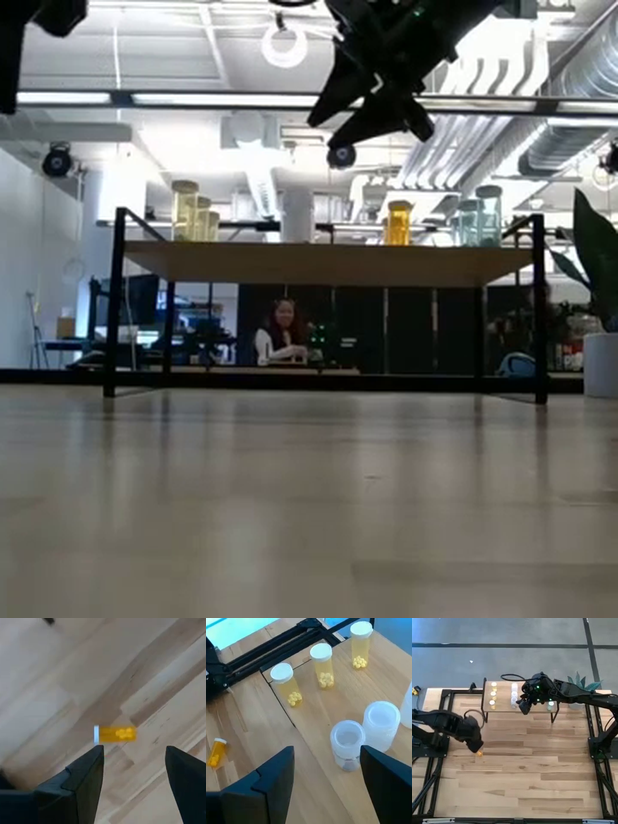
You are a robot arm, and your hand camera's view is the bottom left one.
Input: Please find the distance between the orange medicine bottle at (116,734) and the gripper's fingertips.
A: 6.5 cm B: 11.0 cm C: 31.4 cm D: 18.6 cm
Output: D
